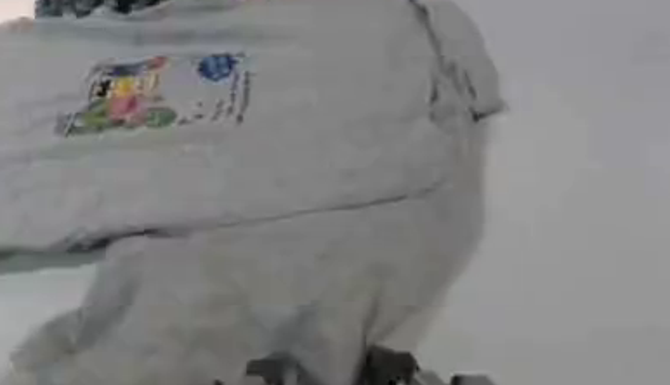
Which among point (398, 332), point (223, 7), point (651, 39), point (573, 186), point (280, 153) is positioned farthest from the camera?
point (223, 7)

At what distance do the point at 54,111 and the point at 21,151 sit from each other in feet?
0.20

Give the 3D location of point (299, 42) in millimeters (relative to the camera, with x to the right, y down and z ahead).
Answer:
(-32, -129, 515)

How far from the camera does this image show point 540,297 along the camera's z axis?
0.801 feet

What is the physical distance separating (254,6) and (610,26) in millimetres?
327

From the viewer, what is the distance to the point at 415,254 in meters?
0.28

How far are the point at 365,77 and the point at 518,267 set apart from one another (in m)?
0.23

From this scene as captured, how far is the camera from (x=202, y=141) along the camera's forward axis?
400 mm

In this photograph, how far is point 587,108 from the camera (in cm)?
36.4

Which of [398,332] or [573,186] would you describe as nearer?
[398,332]

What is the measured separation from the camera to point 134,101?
464 mm

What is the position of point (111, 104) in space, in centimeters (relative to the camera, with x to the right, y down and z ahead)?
(-17.9, -6.9, 46.3)

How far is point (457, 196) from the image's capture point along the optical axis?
310mm

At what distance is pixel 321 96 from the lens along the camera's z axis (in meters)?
0.43

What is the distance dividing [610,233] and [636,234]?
0.01 metres

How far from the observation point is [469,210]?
0.980ft

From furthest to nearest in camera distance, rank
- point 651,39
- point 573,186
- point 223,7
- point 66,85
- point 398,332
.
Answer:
point 223,7
point 66,85
point 651,39
point 573,186
point 398,332

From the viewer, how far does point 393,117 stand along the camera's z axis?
0.39m

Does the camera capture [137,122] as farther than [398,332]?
Yes

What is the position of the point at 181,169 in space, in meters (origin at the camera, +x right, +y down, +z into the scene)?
(-0.100, -0.015, 0.373)

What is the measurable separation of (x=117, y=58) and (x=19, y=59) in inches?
4.46

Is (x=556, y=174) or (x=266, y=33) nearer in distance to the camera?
(x=556, y=174)

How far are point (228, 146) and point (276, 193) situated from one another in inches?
2.89
